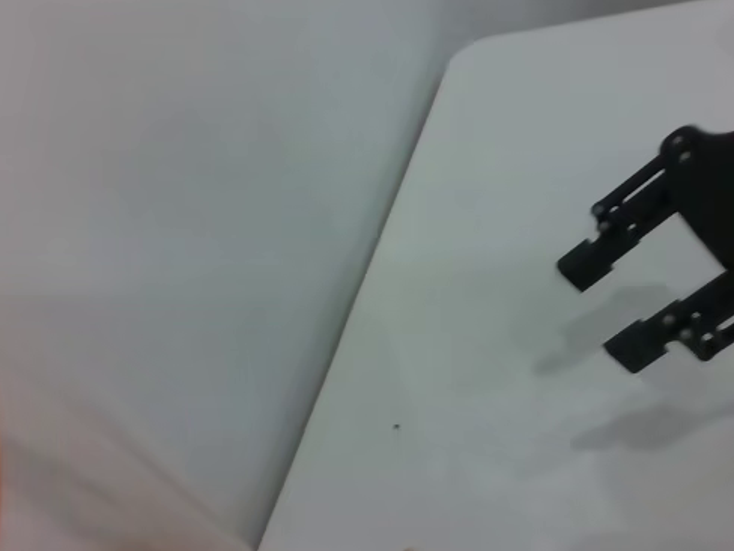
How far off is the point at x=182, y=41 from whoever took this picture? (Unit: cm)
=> The camera is 45.5 cm from the point at x=182, y=41.
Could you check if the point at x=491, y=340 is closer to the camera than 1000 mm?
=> Yes
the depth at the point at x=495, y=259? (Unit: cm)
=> I'd estimate 54.8 cm.
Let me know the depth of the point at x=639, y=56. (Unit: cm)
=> I'd say 62.5 cm.
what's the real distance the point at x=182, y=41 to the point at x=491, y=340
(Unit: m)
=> 0.224 m
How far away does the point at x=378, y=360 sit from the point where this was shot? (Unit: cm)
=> Close to 52.9 cm.
